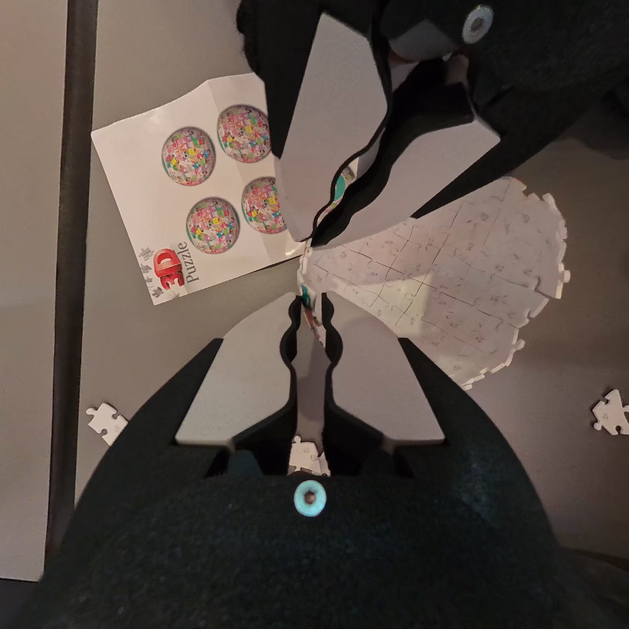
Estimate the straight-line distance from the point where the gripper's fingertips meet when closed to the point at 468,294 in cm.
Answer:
11.4

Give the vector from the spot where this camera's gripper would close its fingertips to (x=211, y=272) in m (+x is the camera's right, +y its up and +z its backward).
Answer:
(-0.085, 0.025, -0.078)

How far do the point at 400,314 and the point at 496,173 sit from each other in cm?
12.4

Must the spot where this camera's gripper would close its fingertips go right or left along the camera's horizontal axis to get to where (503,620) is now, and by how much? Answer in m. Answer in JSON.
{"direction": "right", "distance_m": 0.027}

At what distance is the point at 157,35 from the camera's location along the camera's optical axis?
0.21 metres

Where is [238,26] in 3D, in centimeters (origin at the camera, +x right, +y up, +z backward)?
(-2.5, 9.5, -8.6)

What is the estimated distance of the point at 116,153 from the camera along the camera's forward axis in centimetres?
21.6

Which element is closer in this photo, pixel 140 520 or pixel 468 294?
pixel 140 520

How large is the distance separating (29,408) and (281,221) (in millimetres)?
270

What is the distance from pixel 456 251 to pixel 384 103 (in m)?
0.14

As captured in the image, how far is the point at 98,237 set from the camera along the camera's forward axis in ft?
0.72

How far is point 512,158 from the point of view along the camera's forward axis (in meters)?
0.09

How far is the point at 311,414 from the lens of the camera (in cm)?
22.8

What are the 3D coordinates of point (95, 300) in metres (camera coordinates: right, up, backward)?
(-0.185, 0.012, -0.223)

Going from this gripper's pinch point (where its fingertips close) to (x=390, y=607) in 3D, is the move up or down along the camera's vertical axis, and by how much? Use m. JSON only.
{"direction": "down", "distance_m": 0.051}

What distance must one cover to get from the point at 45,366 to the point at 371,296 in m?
0.28

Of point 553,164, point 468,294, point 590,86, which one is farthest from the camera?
point 553,164

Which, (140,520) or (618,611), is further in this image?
(618,611)

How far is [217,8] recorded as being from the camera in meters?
0.21

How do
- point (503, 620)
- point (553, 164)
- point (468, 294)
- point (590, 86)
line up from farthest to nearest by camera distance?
point (553, 164) > point (468, 294) > point (590, 86) > point (503, 620)

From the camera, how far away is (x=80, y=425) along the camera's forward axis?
0.23m

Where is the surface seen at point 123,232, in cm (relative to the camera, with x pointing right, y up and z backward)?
(-15.9, 6.8, -22.0)

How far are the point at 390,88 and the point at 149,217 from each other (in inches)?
8.47

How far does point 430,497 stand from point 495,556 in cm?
1.1

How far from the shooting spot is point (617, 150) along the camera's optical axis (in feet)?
0.70

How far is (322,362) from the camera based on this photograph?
22.6cm

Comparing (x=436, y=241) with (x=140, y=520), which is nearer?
(x=140, y=520)
